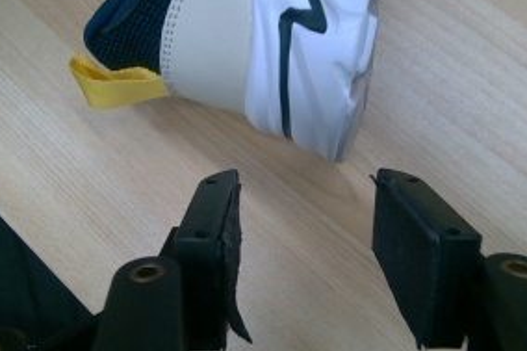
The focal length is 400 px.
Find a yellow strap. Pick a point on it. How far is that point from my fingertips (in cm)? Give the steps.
Where the fingertips would meet: pixel (305, 196), depth ≈ 11.2 cm
Yellow strap: pixel (114, 88), depth ≈ 14.9 cm
Ahead = object depth - fingertip depth = 14.9 - 11.2 = 3.7 cm
Right of the fingertips ≈ -6.8 cm
Down from the fingertips ≈ -3.8 cm
Straight-line distance = √(ahead² + right² + down²) = √(3.7² + (-6.8)² + (-3.8)²) = 8.6 cm
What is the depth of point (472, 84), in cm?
17.8
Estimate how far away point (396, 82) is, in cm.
18.1
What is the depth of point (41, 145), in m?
0.19
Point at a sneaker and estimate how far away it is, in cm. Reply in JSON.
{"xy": [249, 23], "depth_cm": 11.9}
